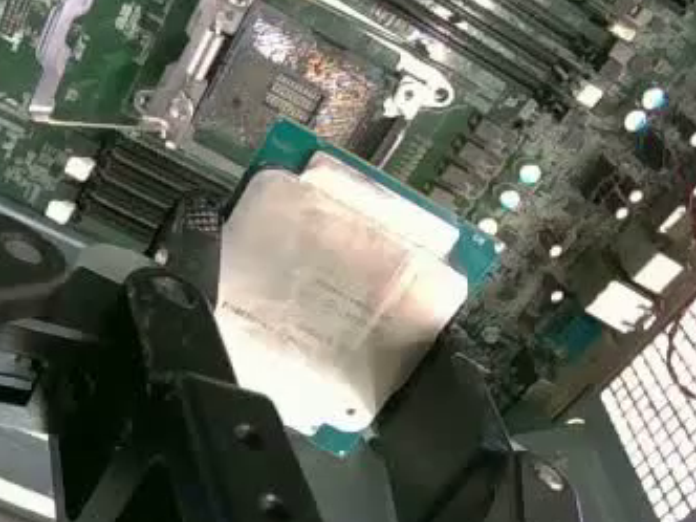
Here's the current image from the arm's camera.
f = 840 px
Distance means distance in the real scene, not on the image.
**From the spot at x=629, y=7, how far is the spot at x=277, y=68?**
123 millimetres

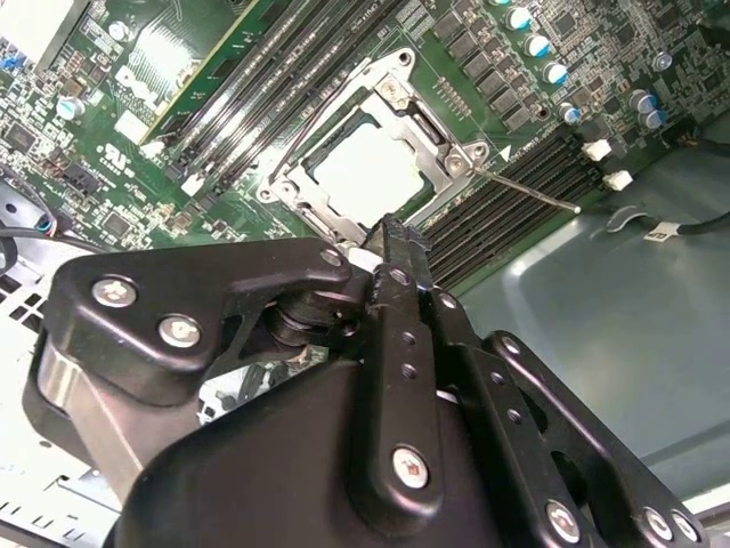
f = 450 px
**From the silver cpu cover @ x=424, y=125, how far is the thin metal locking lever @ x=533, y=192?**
64 millimetres

